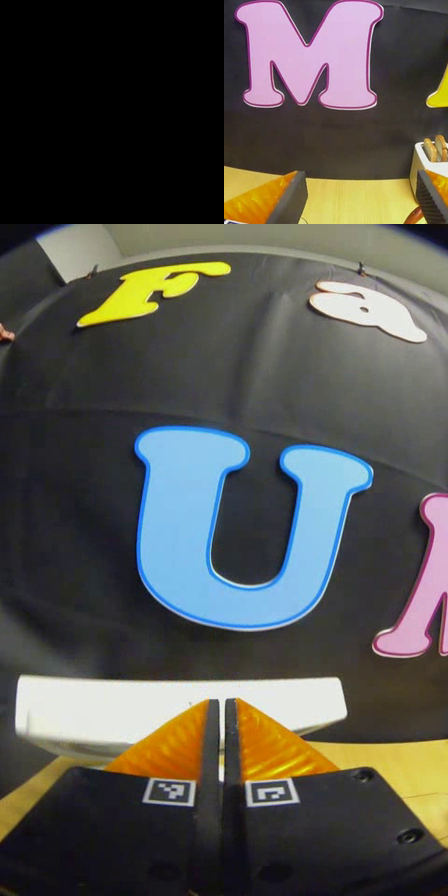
Query: the depth at point [390, 131] in centimetres? Round it.
Result: 64 centimetres
Query: Give the depth of the toaster near [445, 169] relative to the camera. Answer in centimetres. Round it.
Result: 52 centimetres
Query: Find the depth of point [247, 17]. Answer in centimetres. Round it.
Result: 46 centimetres
